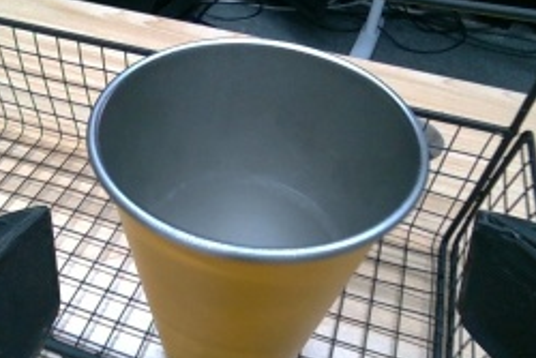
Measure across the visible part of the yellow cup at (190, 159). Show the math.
Actual size ~ 7.9 cm
Edges: (104, 93), (347, 280)
Size in the image = sqrt((347 - 104)**2 + (280 - 93)**2) = 307 px
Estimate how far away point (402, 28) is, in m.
1.71
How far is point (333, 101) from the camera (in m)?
0.15
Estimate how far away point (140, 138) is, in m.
0.15
